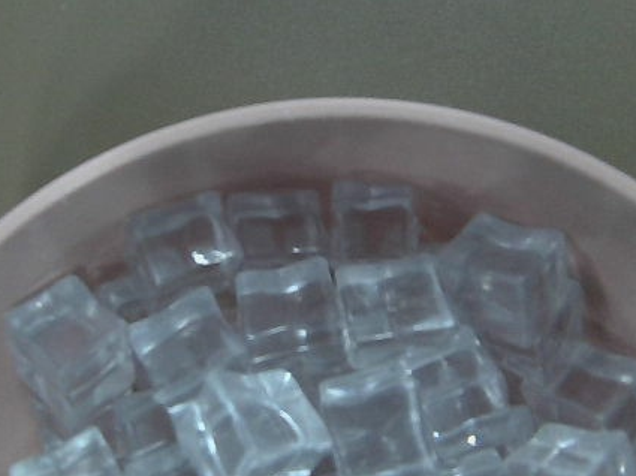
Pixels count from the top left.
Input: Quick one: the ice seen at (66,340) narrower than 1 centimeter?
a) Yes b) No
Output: b) No
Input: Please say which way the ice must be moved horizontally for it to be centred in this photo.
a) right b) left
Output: a) right
